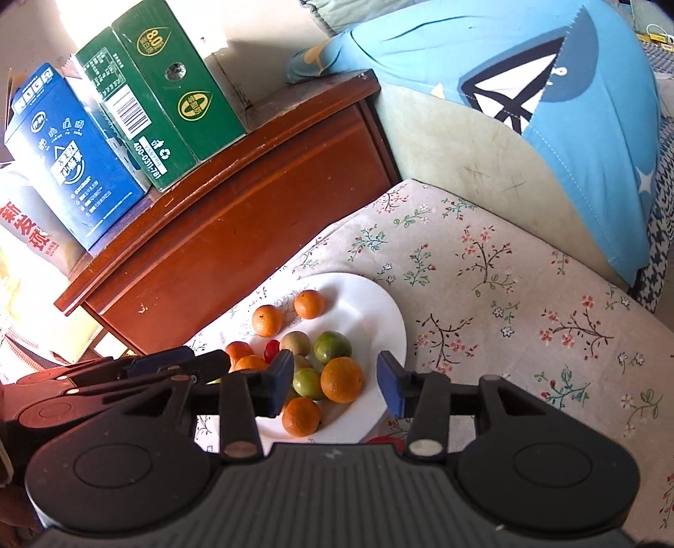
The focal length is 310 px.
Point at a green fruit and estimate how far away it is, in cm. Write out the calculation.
Location: (331, 345)
Edge pixels: (314, 351), (348, 340)
Size in the image = √((348 - 314)² + (351 - 340)²) = 36 px
Physical size ≈ 2.9 cm
Distance = focal length × physical size / size in the image = 310 × 2.9 / 36 = 25.0 cm
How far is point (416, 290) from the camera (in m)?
0.274
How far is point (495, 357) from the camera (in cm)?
19.9
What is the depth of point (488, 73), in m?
0.171
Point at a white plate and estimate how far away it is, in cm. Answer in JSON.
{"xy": [361, 311], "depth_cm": 28.3}
